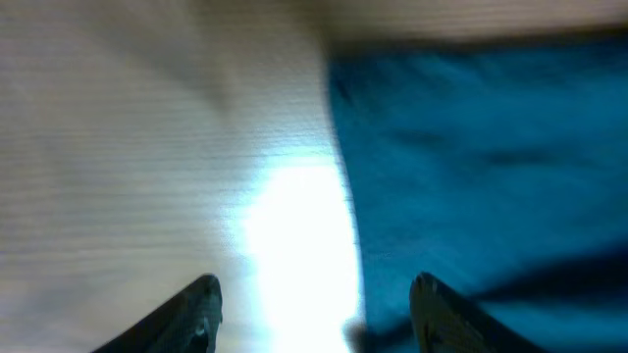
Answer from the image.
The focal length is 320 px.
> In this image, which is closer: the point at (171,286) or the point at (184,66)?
The point at (184,66).
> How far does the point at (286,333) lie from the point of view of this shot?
20.7 centimetres.
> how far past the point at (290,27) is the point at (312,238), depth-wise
4.4 centimetres.
